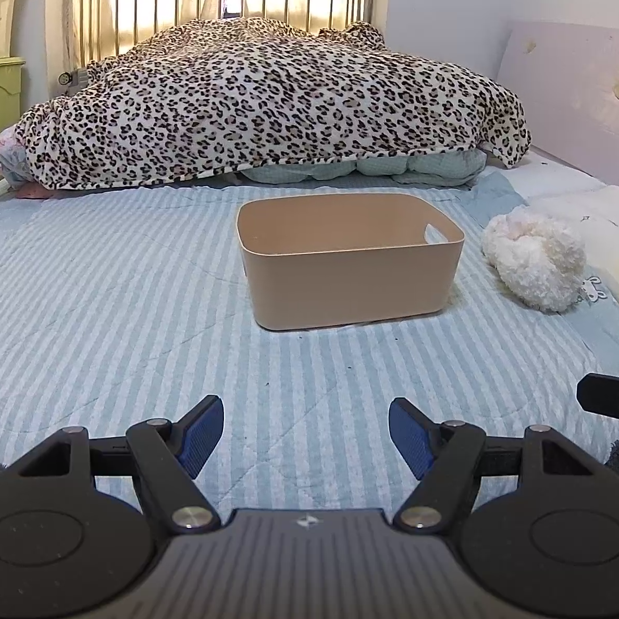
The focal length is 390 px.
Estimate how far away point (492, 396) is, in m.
0.414
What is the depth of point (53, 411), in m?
0.356
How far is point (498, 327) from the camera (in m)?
0.512
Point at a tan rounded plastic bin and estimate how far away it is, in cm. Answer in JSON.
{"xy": [349, 288], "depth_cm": 46.8}
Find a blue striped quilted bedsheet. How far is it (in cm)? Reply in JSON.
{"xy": [99, 309], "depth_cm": 50.5}
